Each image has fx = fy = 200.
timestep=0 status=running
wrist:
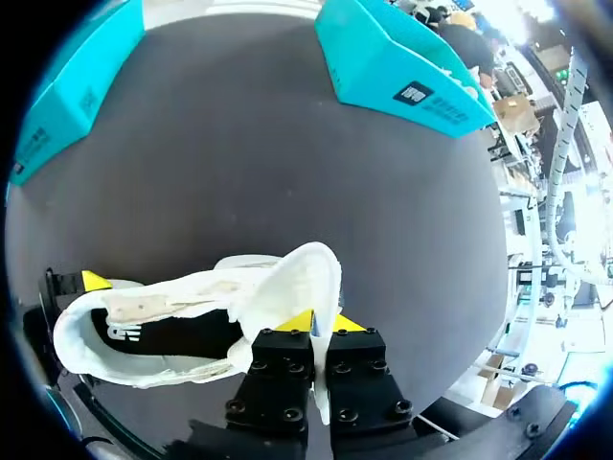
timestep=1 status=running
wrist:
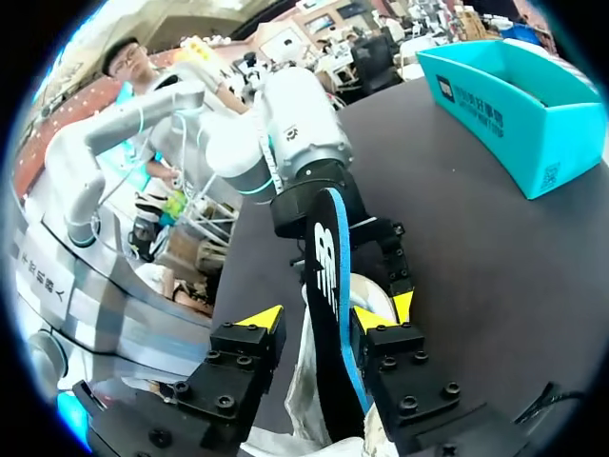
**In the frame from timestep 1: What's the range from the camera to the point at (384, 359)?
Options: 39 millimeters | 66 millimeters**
66 millimeters

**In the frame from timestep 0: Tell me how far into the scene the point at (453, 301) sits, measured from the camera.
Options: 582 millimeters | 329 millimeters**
329 millimeters

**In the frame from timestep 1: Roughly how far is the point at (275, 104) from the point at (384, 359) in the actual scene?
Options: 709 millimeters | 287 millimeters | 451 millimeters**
287 millimeters

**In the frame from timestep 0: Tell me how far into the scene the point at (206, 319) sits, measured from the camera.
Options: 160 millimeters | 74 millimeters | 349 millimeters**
160 millimeters

